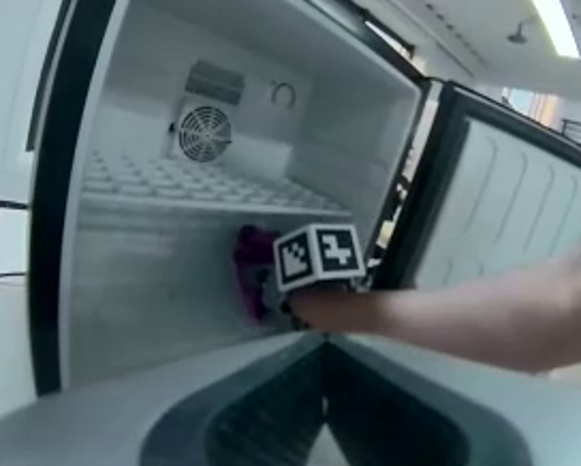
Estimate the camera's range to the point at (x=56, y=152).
Depth: 16.9 centimeters.
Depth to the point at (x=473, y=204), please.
It's 38.9 centimeters away.
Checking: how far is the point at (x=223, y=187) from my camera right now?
Roughly 37.2 centimeters.
